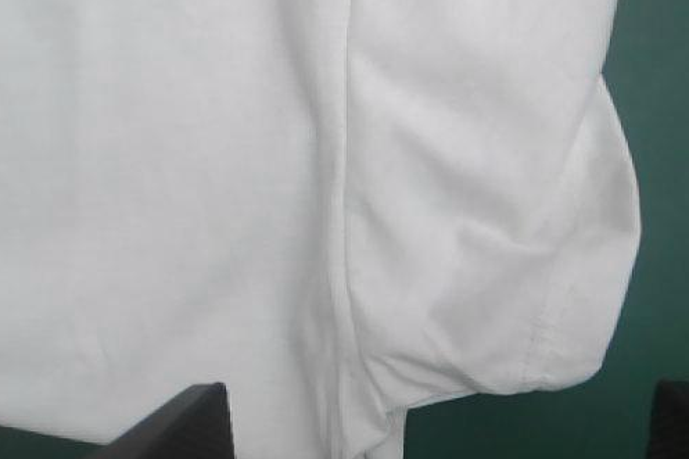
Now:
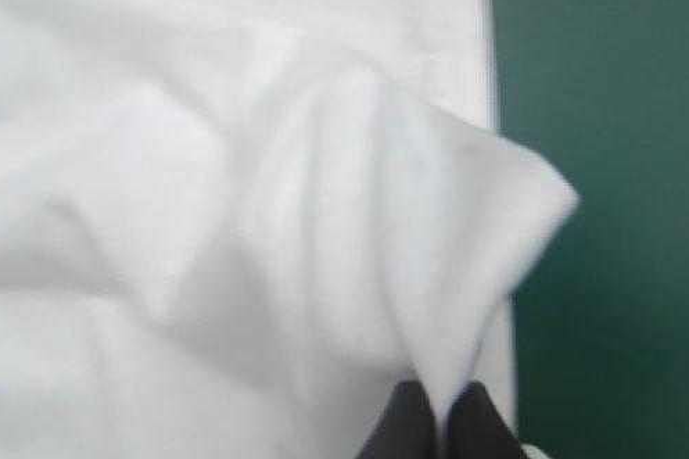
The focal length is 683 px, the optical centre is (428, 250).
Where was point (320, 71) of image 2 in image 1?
out of view
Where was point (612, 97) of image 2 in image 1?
out of view
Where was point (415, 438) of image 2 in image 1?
on the gripper
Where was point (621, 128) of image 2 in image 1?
out of view
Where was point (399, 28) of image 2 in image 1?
out of view
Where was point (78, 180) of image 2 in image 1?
out of view
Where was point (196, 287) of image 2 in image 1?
out of view
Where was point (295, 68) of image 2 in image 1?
out of view
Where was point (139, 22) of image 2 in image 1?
out of view
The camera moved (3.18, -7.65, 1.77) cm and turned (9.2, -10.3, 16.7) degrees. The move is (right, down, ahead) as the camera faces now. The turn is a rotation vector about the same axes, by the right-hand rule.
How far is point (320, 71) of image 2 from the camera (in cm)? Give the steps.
Match in image 1: out of view, so can't triangulate
Estimated depth ≈ 22.3 cm
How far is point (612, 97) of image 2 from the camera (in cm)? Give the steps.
Match in image 1: out of view, so can't triangulate
Estimated depth ≈ 19.1 cm
